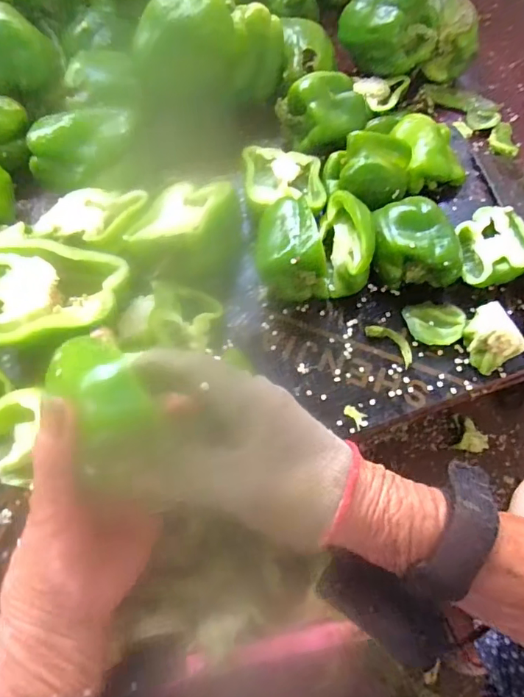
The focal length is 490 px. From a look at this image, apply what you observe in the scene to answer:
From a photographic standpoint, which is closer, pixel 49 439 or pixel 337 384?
pixel 49 439

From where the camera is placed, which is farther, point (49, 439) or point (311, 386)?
point (311, 386)

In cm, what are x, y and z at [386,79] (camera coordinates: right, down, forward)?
(14.8, -32.0, 58.3)

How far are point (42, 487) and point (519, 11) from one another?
0.896m

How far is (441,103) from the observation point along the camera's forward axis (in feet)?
2.003

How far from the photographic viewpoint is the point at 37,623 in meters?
0.233

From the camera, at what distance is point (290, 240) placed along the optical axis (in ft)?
1.303

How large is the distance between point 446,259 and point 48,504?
351 millimetres

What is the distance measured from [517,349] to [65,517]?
0.344 metres

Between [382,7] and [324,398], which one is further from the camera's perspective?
[382,7]

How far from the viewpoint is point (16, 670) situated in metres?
0.226

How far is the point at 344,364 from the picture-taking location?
0.416 metres

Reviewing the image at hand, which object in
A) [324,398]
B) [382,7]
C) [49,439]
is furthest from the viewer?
[382,7]

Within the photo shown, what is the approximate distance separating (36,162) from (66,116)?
54 mm

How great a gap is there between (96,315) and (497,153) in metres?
0.492

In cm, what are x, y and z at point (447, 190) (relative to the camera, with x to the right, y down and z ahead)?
(19.2, -16.3, 50.0)

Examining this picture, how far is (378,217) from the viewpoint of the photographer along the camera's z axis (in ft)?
1.424

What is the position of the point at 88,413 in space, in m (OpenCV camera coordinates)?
(-0.077, 0.029, 0.218)

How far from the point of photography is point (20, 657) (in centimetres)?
22.8

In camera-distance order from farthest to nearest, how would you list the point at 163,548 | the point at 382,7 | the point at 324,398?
the point at 382,7 > the point at 163,548 > the point at 324,398

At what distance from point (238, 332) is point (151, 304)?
0.077 metres

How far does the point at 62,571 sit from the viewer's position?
0.234 m

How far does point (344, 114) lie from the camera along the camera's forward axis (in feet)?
1.685
